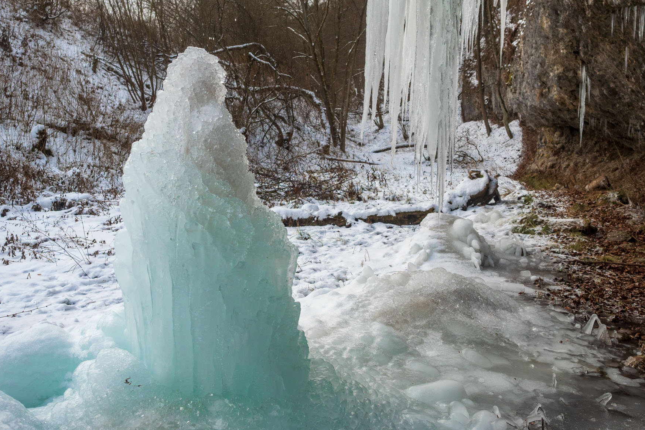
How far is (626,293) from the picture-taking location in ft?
11.9

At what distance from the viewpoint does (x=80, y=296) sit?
3.78 metres

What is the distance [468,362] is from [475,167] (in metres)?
10.2

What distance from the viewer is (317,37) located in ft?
43.6

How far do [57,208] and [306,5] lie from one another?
33.0 feet

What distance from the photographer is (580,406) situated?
2.20 metres

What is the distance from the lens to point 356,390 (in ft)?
7.20

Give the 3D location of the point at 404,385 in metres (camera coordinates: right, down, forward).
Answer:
(0.49, 1.02, 2.39)

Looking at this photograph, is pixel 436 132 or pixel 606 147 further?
pixel 606 147

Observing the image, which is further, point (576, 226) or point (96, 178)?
point (96, 178)

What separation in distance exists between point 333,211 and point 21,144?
301 inches

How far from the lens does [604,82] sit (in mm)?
6151

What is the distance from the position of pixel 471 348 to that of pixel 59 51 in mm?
15828

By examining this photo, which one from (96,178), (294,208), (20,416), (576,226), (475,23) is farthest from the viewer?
(96,178)

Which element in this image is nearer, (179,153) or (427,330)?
(179,153)

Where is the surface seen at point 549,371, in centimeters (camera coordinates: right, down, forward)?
(146, 101, 255)

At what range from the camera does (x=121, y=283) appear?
205 cm

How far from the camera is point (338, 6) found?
1392cm

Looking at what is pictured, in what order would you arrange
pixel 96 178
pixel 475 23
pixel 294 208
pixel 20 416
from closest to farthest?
pixel 20 416 < pixel 475 23 < pixel 294 208 < pixel 96 178

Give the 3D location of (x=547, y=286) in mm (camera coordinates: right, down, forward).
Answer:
(2207, 700, 3892)

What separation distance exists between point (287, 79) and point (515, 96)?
314 inches

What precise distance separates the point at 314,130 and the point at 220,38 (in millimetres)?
4493

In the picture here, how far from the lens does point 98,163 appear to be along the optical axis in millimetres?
9814
